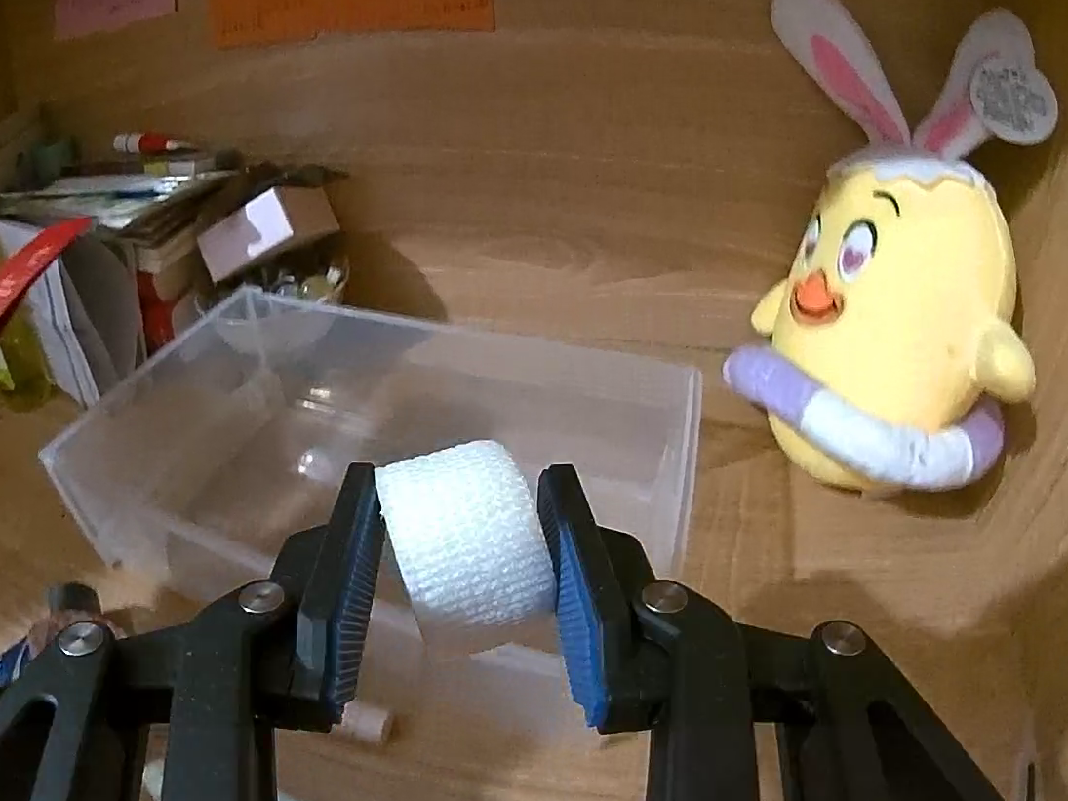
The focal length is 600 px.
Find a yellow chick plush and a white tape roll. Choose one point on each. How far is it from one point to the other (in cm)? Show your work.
Yellow chick plush: at (881, 372), depth ≈ 21.6 cm
White tape roll: at (463, 526), depth ≈ 9.4 cm
Gap in the image plane ≈ 18.6 cm
Depth gap = 21.6 − 9.4 = 12.2 cm
Straight-line distance = √(gap in the image plane² + depth gap²) = √(18.6² + 12.2²) = 22.2 cm
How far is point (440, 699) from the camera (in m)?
0.193
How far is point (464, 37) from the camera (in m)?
0.339
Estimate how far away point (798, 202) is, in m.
0.331
